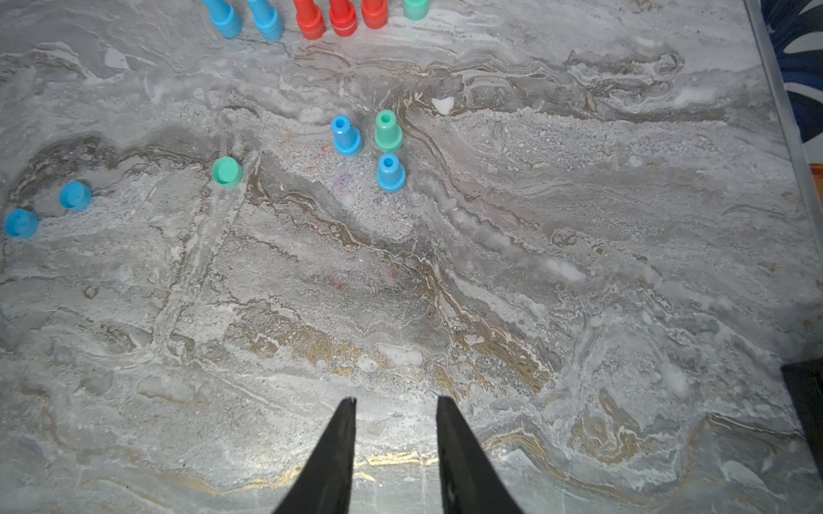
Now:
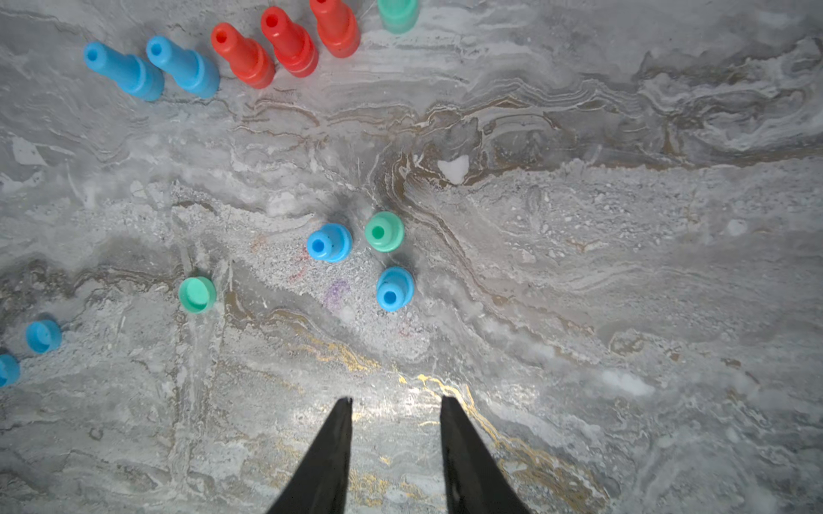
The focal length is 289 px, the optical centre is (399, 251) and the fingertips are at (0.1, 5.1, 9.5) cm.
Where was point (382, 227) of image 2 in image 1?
[387, 128]
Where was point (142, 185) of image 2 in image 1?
[204, 91]
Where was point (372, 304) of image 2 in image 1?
[370, 193]
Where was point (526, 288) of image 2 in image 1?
[489, 191]
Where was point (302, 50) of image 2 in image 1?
[349, 14]
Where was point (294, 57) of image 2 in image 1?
[342, 17]
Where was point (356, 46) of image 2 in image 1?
[385, 23]
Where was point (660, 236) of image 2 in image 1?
[585, 162]
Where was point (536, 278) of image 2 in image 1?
[497, 184]
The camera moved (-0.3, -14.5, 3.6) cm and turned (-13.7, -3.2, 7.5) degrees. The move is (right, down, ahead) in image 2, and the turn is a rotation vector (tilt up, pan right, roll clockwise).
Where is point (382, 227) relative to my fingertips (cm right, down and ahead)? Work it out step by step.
Match in image 1: (387, 128)
Lens distortion: small
Without the rotation = (387, 128) rotated by (13.7, 3.2, -7.5) degrees = (379, 38)
Parallax in y = 38 − 227 = -189 px
Pixels from centre = 38 − 251 = -213 px
Depth = (focal length × move down − pixels from centre × move ahead) / parallax = (289 × (-14.5) − (-213) × 3.6) / (-189) = (-4190.5 − (-766.8)) / (-189) = -3423.7 / (-189) = 18.1 cm
Right of the camera = (x − centre x) × depth / focal length = (382 − 399) × 18.1 / 289 = -1.1 cm
Down from the camera = (y − centre y) × depth / focal length = (227 − 251) × 18.1 / 289 = -1.5 cm
From the fingertips = (right, down, depth) − fingertips = (-1.1, -1.5, 18.1) − (0.1, 5.1, 9.5) = (-1.2, -6.6, 8.6) cm
Between the fingers? no
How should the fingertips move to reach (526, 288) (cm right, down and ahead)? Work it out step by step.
Match in image 1: (489, 191)
Lens distortion: small
Without the rotation = (489, 191) rotated by (13.7, 3.2, -7.5) degrees = (502, 98)
Parallax in y = 98 − 288 = -190 px
Pixels from centre = 98 − 251 = -153 px
Depth = (focal length × move down − pixels from centre × move ahead) / parallax = (289 × (-14.5) − (-153) × 3.6) / (-190) = (-4190.5 − (-550.8)) / (-190) = -3639.7 / (-190) = 19.2 cm
Right of the camera ≈ 8.5 cm
Down from the camera ≈ 2.3 cm
From the fingertips = (right, down, depth) − fingertips = (8.5, 2.3, 19.2) − (0.1, 5.1, 9.5) = (8.4, -2.8, 9.7) cm
Between the fingers? no
